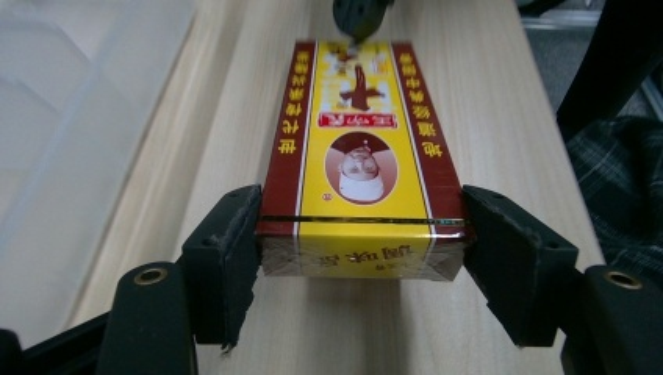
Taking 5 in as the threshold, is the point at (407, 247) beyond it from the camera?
no
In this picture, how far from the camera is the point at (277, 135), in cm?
10.5 cm
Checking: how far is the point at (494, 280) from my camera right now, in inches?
3.0 in
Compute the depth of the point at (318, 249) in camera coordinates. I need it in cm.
8.5 cm
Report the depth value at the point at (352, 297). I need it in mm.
136 mm
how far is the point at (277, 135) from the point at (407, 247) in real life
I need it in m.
0.052 m
